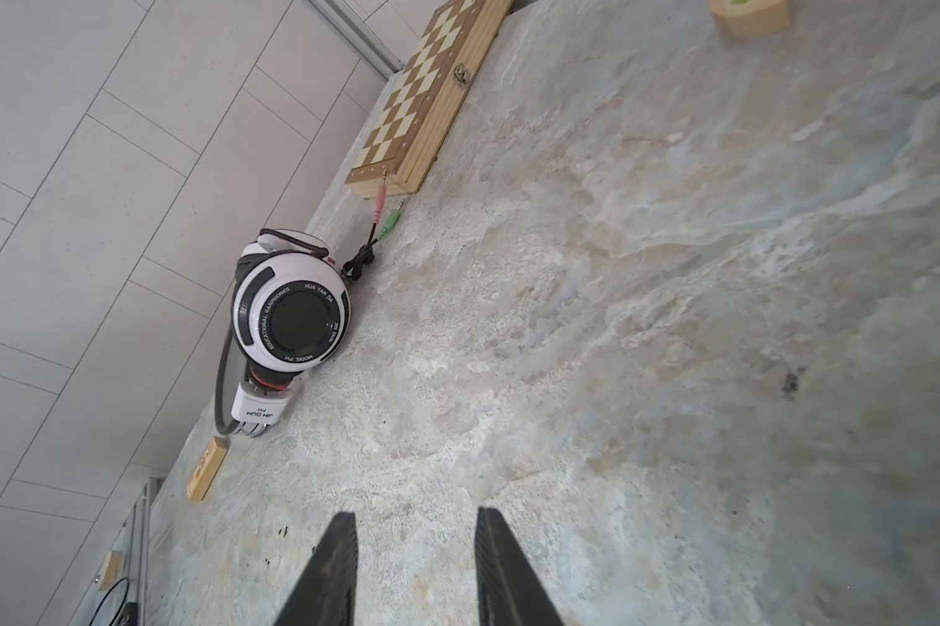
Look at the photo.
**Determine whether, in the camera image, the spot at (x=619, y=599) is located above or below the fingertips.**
below

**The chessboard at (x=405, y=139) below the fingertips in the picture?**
no

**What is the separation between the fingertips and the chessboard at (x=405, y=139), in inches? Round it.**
14 in

